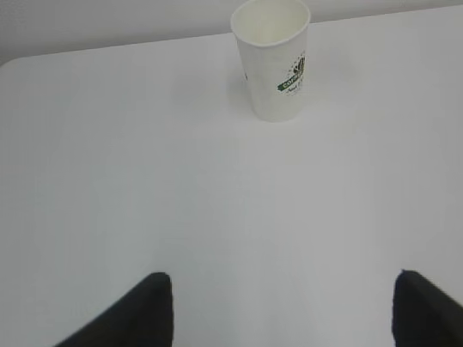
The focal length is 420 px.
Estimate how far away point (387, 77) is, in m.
0.54
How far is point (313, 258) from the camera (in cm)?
38.6
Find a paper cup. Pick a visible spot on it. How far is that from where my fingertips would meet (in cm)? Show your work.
Where the fingertips would meet: pixel (282, 303), depth: about 12.0 cm
Paper cup: pixel (272, 58), depth: about 42.0 cm
Ahead = object depth - fingertip depth = 42.0 - 12.0 = 30.0 cm
Right of the fingertips: about -0.4 cm
Down from the fingertips: about -16.4 cm
Distance = sqrt(ahead^2 + right^2 + down^2) = sqrt(30.0^2 + (-0.4)^2 + (-16.4)^2) = 34.2 cm
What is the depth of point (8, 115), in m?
0.54
